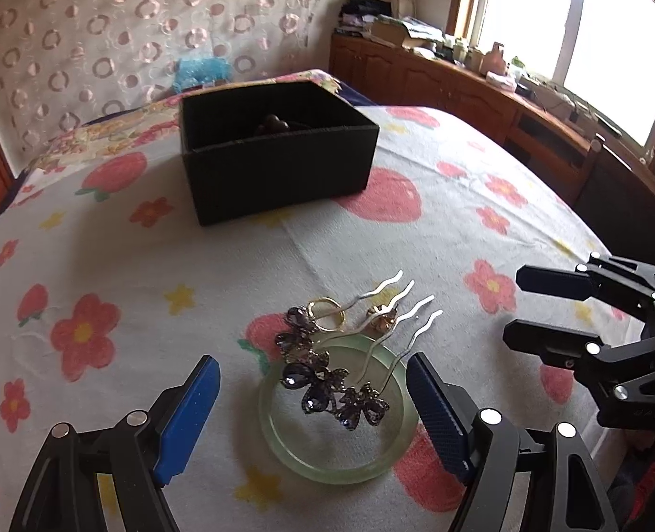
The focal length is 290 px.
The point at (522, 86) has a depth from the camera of 104.6 centimeters.
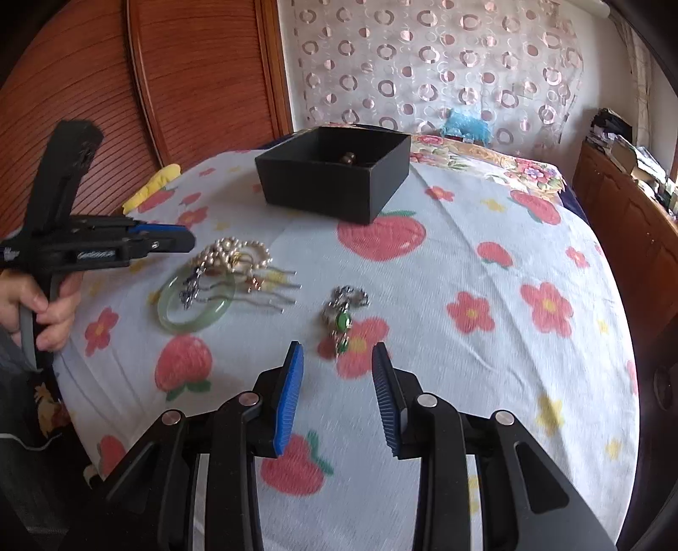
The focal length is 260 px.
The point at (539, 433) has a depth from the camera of 9.6 centimeters.
